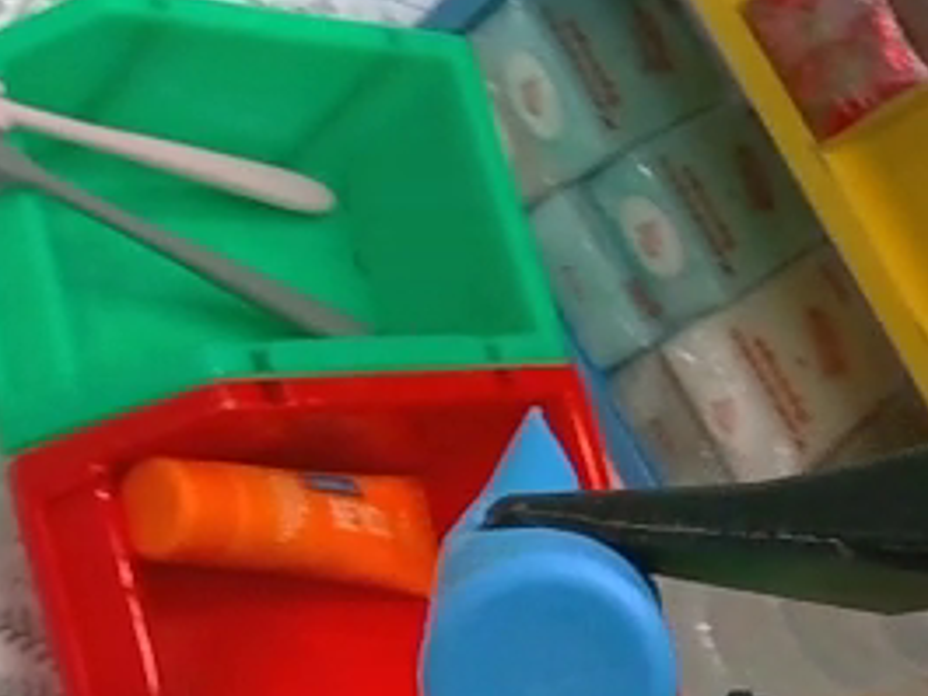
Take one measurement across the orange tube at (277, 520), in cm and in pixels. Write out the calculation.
True size ≈ 3.1 cm
Edge pixels: (271, 574), (284, 470)
Apparent size = √((284 - 271)² + (574 - 470)²) = 105 px
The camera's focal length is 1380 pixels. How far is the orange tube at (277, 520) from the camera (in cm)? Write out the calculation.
Depth = focal length · true size / apparent size = 1380 · 3.1 / 105 = 40.7 cm
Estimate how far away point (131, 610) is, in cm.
36.6
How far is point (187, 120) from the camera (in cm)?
44.6
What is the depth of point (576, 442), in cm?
43.6
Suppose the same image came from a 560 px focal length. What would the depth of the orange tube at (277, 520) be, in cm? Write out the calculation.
Depth = focal length · true size / apparent size = 560 · 3.1 / 105 = 16.5 cm
